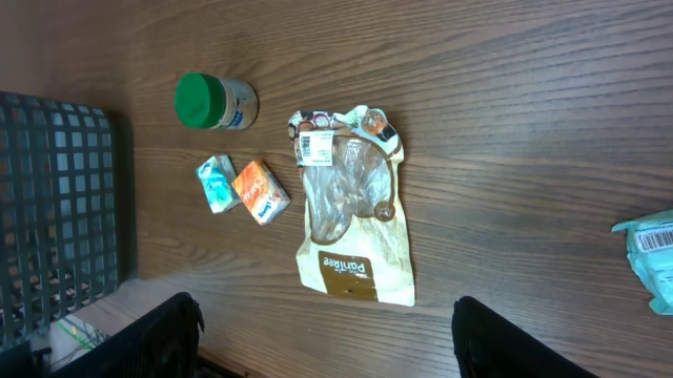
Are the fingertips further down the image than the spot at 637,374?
no

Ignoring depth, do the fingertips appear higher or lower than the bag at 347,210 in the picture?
lower

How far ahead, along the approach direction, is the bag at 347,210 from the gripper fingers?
around 0.265 m

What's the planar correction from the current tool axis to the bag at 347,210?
right: 0.014 m and down: 0.110 m

